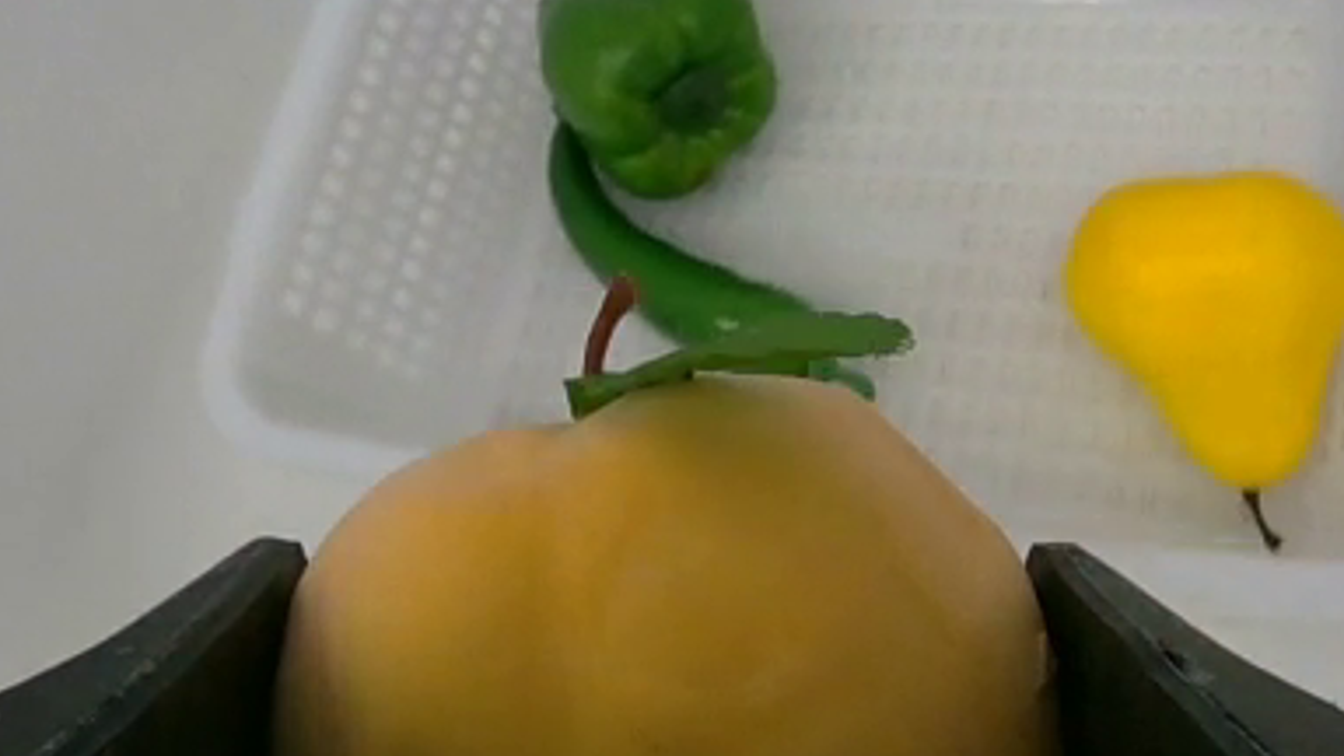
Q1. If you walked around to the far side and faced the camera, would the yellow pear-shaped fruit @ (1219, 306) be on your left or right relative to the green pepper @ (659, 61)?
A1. left

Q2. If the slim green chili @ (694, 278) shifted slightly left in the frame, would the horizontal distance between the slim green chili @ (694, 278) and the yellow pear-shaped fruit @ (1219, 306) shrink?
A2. no

